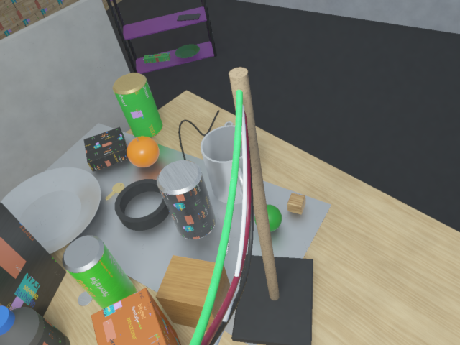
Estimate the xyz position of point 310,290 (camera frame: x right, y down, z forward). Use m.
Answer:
(0.108, 0.159, 0.534)

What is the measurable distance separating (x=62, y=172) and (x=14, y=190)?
0.093 metres

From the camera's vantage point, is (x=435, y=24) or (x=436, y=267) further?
(x=435, y=24)

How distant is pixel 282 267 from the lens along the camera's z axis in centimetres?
56.4

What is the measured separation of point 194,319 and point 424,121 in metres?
1.860

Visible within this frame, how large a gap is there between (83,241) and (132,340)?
15.5cm

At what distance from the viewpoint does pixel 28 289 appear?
55.5 centimetres

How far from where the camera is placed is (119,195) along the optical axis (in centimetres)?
69.3

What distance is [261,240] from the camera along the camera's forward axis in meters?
0.427

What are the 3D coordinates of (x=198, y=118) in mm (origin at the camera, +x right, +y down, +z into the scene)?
(-66, -114, 843)

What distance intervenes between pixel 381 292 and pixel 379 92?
6.168ft

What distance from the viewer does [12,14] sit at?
2.876 m

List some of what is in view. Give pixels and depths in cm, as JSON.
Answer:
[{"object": "coin", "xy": [84, 299], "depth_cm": 59.5}]

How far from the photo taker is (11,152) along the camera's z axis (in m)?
0.993

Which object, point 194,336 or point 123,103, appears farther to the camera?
point 123,103

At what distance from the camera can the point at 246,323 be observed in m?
0.518

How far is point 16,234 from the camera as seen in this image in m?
0.529

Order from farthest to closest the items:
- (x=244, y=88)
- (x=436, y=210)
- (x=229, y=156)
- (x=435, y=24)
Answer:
(x=435, y=24)
(x=436, y=210)
(x=229, y=156)
(x=244, y=88)
